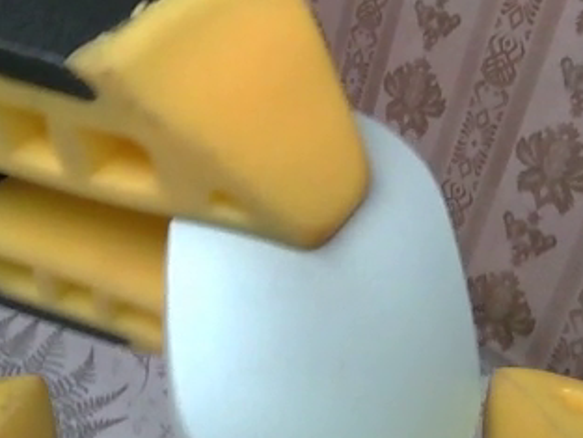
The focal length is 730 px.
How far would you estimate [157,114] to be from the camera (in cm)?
8.1

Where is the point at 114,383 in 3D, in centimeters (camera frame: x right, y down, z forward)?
(-12.0, 10.9, 50.1)

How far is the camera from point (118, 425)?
472 mm

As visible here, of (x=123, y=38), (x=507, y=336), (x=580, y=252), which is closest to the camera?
(x=123, y=38)

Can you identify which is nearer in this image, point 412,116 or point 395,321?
point 395,321

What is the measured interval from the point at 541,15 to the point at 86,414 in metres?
0.435

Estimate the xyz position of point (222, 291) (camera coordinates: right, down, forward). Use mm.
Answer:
(-9, 9, 91)

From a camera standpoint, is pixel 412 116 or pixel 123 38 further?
pixel 412 116

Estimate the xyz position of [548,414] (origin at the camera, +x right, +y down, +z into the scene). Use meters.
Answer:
(0.027, 0.021, 0.081)

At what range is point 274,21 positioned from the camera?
8.9cm

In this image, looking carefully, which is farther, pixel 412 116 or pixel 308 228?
pixel 412 116

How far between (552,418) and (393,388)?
0.063 ft

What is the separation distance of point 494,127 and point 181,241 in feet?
1.797

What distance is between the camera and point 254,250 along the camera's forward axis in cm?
9.3

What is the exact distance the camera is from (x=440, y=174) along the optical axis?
65.3 cm

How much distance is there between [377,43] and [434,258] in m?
0.598

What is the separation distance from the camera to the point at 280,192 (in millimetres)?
89

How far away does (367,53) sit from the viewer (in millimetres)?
679

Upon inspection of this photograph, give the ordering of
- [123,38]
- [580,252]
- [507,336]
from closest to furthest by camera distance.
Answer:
1. [123,38]
2. [580,252]
3. [507,336]

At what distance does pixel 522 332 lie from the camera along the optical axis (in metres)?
0.628

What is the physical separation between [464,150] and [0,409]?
581mm

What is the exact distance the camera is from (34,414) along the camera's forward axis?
0.292ft

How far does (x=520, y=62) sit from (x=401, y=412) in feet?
1.743
